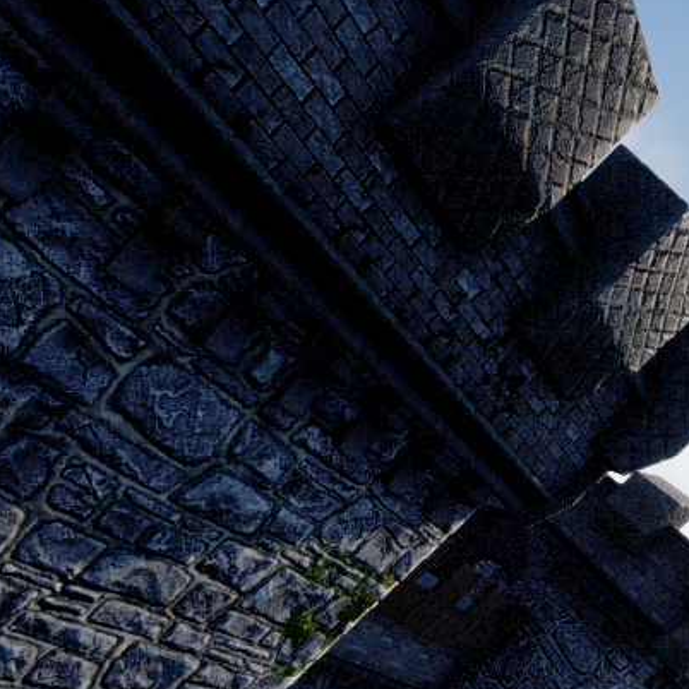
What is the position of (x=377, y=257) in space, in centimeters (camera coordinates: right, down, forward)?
(26, -71, 454)

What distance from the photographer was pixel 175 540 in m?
5.64

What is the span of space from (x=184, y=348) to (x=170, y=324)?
0.27 meters

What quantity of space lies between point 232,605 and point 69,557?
2149 millimetres

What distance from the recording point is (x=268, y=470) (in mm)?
5744

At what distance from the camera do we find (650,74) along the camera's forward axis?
421cm

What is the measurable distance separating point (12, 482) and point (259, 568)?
298 centimetres

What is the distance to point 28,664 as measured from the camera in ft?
18.2

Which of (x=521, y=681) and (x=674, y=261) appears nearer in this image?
(x=674, y=261)

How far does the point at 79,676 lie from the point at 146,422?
134 inches

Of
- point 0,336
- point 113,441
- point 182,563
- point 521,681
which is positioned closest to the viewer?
point 0,336

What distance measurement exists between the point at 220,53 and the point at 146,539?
4507 mm

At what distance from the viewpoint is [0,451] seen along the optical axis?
14.4 feet

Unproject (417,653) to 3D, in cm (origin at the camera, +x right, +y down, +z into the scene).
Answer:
(190, 826, 1474)

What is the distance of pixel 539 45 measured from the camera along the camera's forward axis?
3693 millimetres

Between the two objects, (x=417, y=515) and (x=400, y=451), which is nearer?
(x=400, y=451)

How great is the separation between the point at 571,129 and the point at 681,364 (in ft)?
14.3

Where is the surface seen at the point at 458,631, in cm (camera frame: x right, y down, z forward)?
(296, 756, 1460)

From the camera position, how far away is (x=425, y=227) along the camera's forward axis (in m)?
4.60

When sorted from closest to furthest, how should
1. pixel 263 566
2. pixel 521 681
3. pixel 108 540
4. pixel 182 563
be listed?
pixel 108 540 < pixel 182 563 < pixel 263 566 < pixel 521 681

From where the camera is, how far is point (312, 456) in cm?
593

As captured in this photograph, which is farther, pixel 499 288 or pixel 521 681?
pixel 521 681

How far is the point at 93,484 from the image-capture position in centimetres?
491
